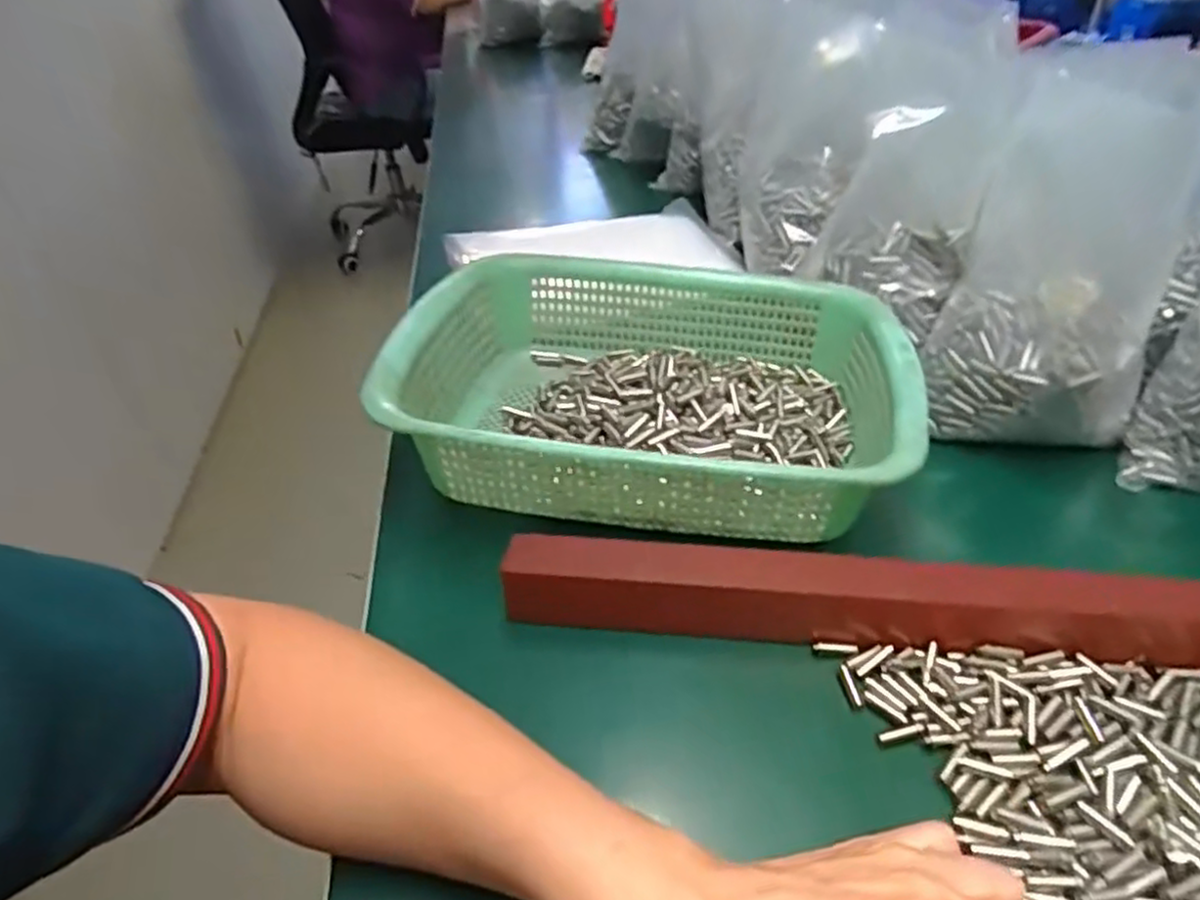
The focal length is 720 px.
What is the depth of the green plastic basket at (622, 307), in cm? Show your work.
Opposite edges: (364, 381), (930, 439)
Actual span ≈ 35.8 cm
Apparent span = √((930 − 364)² + (439 − 381)²) = 569 px
Distance = focal length × actual span / apparent span = 720 × 35.8 / 569 = 45.3 cm
